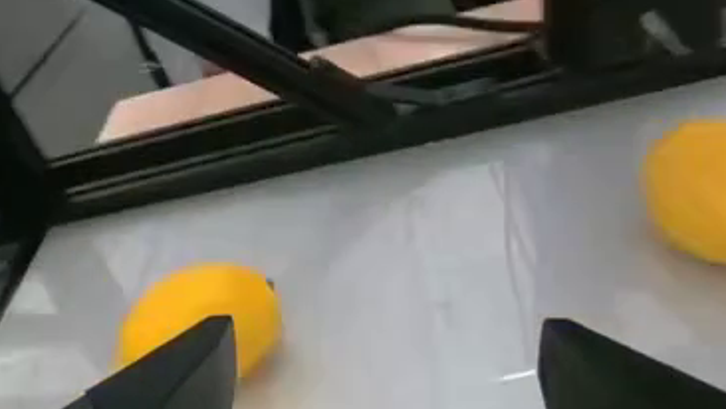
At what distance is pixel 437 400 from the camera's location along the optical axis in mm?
240

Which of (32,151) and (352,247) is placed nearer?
(352,247)

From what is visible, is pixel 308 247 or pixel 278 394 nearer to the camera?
pixel 278 394

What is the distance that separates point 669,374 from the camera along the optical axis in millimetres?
85

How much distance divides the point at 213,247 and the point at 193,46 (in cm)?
11.3

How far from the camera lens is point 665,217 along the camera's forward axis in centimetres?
26.4

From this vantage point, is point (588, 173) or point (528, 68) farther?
point (528, 68)

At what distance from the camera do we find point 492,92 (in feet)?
1.26

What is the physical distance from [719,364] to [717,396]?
17.4 cm

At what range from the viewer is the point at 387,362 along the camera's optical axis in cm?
26.0

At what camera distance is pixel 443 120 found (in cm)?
38.5

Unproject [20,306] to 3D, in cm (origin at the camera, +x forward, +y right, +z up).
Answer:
(34.4, -19.0, -5.7)

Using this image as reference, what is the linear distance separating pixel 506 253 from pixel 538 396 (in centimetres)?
7.9

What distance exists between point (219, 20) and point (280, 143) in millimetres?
81

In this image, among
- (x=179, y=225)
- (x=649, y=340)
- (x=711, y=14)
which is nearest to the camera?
(x=711, y=14)

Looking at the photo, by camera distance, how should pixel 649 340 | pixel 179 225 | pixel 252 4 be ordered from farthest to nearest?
1. pixel 252 4
2. pixel 179 225
3. pixel 649 340

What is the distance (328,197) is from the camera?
36.4 cm

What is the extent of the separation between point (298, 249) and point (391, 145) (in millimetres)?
96

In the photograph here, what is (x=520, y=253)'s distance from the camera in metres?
0.29

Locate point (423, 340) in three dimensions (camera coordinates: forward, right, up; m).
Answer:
(0.265, 0.025, -0.056)

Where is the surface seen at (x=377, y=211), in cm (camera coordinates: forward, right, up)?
(34.3, 0.7, -0.4)

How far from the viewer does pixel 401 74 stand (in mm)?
429

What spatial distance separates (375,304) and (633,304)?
106 mm
